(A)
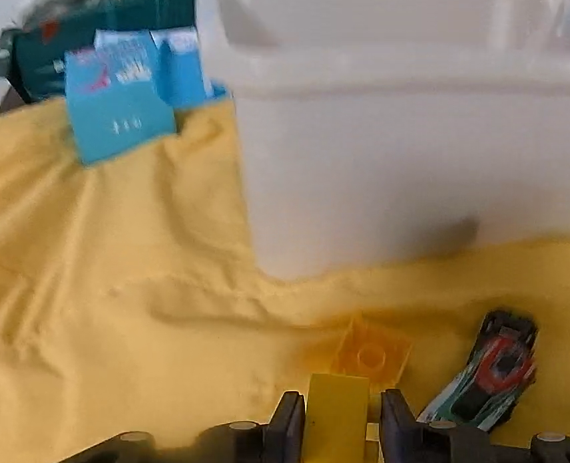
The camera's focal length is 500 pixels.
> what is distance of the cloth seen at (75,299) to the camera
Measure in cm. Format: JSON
{"answer_cm": 26.5}
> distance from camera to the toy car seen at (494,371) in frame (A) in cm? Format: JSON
{"answer_cm": 19.6}
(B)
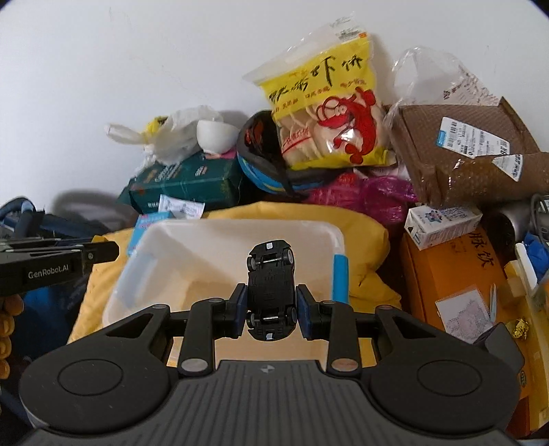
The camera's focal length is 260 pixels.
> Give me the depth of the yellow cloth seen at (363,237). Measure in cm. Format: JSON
{"answer_cm": 35.3}
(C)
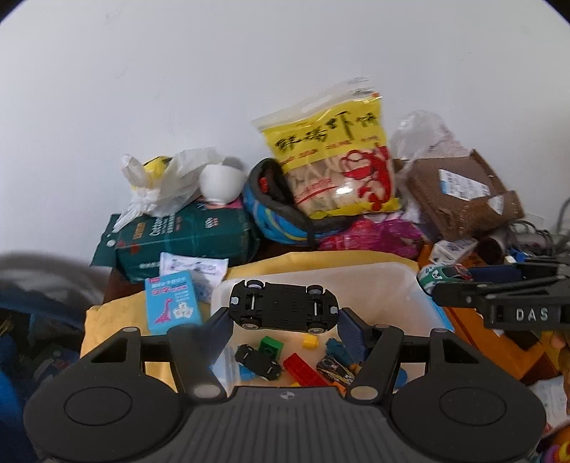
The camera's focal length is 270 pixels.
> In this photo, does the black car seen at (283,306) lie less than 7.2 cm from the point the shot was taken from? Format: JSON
{"answer": false}
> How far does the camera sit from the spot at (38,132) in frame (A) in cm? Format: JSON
{"answer_cm": 37.5}
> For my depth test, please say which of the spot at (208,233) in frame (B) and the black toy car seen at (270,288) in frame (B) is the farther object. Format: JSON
{"answer": "spot at (208,233) in frame (B)"}
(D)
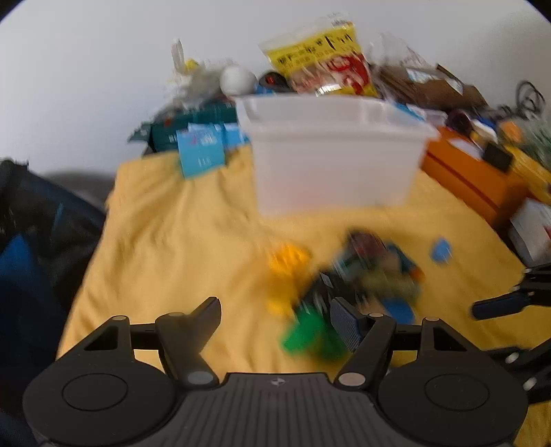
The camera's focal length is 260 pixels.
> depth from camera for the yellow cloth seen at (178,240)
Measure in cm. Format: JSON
{"answer_cm": 31.3}
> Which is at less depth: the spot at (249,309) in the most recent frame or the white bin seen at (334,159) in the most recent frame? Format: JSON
{"answer": "spot at (249,309) in the most recent frame"}
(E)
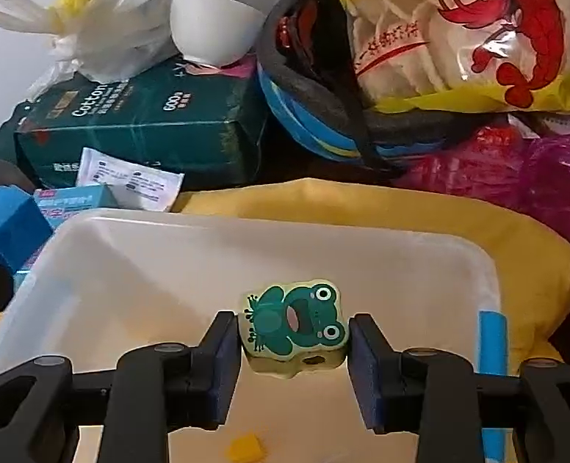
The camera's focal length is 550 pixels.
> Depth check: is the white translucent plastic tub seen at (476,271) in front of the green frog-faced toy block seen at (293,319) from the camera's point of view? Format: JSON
{"answer": false}
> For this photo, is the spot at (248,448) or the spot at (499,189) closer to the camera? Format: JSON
{"answer": "spot at (248,448)"}
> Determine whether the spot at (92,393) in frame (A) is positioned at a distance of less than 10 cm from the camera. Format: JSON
{"answer": false}
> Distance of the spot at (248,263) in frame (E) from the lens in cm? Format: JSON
{"answer_cm": 34.2}
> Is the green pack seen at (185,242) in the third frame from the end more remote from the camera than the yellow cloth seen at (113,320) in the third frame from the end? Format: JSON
{"answer": true}
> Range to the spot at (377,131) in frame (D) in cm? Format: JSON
{"answer_cm": 26.2}
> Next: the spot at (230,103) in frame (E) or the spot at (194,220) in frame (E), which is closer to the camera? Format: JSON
{"answer": "spot at (194,220) in frame (E)"}
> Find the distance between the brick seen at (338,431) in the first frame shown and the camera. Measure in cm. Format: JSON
{"answer_cm": 13.1}
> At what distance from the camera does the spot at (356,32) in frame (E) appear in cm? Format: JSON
{"answer_cm": 49.1}
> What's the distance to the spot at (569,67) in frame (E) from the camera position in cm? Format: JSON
{"answer_cm": 37.0}
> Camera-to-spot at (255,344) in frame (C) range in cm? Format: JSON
{"answer_cm": 38.0}
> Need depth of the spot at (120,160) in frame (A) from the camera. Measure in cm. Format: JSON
{"answer_cm": 37.1}
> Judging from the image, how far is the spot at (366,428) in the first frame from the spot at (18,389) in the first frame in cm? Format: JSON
{"answer_cm": 18.4}
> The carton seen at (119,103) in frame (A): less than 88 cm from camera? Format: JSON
{"answer": true}
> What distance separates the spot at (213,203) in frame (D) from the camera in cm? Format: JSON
{"answer_cm": 36.1}
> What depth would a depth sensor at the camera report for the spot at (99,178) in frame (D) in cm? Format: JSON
{"answer_cm": 72.5}
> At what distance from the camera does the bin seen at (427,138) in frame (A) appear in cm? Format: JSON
{"answer_cm": 22.3}
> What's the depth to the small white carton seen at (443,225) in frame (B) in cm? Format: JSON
{"answer_cm": 28.1}
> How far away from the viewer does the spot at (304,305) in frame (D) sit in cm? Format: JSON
{"answer_cm": 22.1}
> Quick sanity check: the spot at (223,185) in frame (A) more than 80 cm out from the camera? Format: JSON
{"answer": false}
